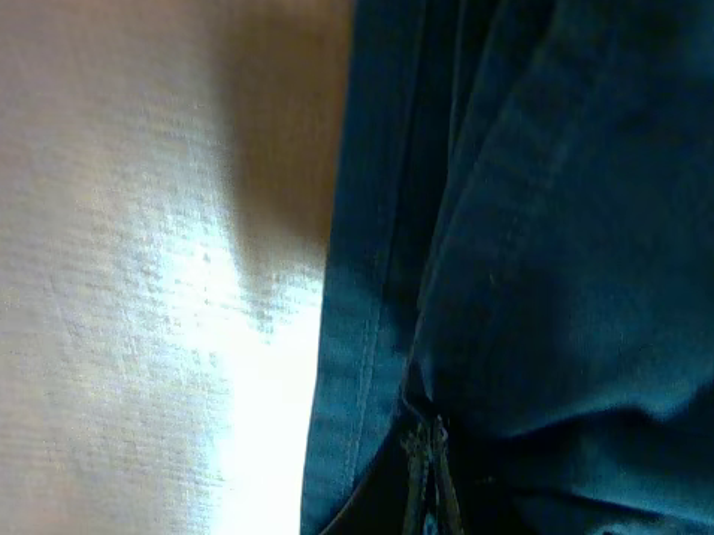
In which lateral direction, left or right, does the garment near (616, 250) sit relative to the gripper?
right
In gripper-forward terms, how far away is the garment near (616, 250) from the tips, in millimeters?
approximately 35 mm
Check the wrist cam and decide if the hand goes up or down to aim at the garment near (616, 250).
up
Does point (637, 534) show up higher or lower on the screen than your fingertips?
lower
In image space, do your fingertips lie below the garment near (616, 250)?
yes
